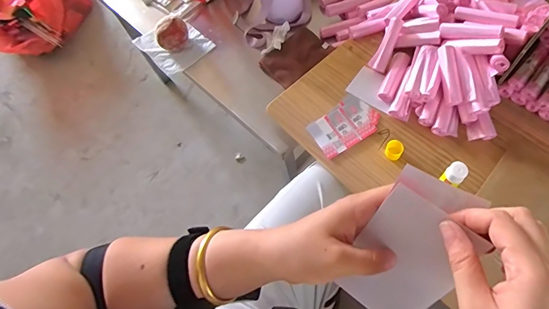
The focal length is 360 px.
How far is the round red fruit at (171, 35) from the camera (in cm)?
86.6
